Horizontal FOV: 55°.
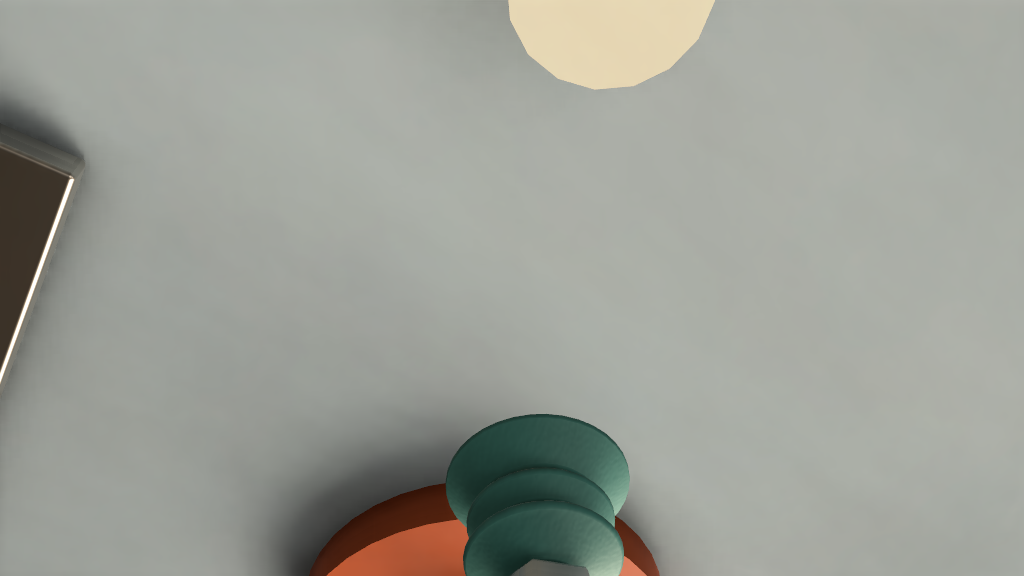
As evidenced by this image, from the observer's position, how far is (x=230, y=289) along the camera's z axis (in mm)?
329

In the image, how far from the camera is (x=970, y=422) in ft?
1.226

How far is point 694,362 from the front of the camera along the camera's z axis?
353 millimetres

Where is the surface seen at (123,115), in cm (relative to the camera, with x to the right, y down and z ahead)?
(-11.6, -5.2, 29.3)

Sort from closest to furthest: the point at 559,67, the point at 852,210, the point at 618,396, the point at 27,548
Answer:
the point at 559,67 → the point at 852,210 → the point at 618,396 → the point at 27,548

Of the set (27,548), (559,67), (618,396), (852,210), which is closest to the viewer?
(559,67)

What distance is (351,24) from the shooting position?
0.920ft

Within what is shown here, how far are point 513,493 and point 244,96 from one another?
20.5 cm

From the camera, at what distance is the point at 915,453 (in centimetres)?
38.2

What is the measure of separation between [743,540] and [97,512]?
0.854 ft

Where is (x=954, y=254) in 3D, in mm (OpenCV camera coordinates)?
(150, -11, 331)

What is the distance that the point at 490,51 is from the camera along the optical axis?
286 millimetres

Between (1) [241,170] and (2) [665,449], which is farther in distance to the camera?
(2) [665,449]

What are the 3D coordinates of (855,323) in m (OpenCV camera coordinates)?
(0.121, 0.013, 0.346)

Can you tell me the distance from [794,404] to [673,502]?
6.5cm

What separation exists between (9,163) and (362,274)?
110 millimetres

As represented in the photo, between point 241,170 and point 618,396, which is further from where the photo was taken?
point 618,396

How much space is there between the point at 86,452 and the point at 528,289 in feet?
0.589

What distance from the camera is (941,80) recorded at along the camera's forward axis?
11.65 inches

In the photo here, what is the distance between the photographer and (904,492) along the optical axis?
39.4 centimetres

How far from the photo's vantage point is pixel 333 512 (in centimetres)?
38.9

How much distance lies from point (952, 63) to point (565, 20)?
0.450 ft

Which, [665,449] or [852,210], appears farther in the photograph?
[665,449]
